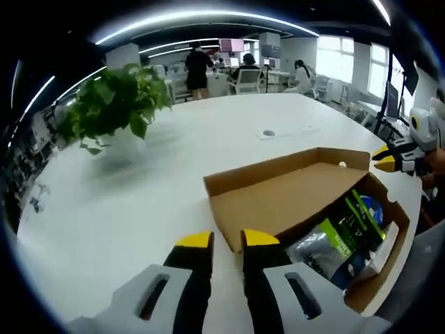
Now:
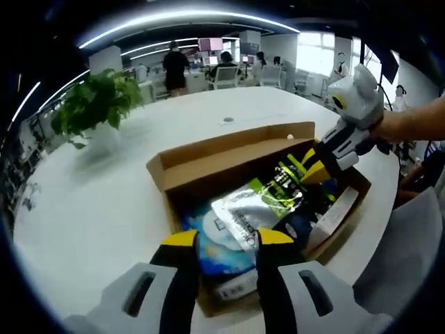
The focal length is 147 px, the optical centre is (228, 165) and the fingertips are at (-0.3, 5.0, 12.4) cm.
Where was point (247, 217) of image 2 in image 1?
[316, 259]
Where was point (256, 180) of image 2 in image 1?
[327, 221]
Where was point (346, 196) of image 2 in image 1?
[391, 233]
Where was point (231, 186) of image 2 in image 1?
[302, 228]
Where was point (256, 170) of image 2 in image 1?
[325, 211]
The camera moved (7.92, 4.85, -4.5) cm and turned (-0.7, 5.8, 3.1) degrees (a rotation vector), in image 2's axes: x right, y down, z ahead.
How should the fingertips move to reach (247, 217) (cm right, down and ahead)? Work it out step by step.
Match in image 1: (316, 259)
Lens distortion: too large to triangulate
Depth ≈ 18.9 cm
Right of the camera ≈ 2.7 cm
Down from the camera ≈ 7.0 cm
Offset = (right, down, depth) - fingertips = (2.7, 7.0, 18.9) - (-0.3, 5.0, 12.4) = (3.0, 2.0, 6.5) cm
Between the fingers? no
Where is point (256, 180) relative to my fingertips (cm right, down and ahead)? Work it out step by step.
Match in image 1: (327, 221)
Lens distortion: too large to triangulate
Depth ≈ 22.4 cm
Right of the camera ≈ 4.5 cm
Down from the camera ≈ 2.3 cm
Offset = (right, down, depth) - fingertips = (4.5, 2.3, 22.4) - (-0.3, 5.0, 12.4) = (4.8, -2.7, 10.0) cm
Between the fingers? no
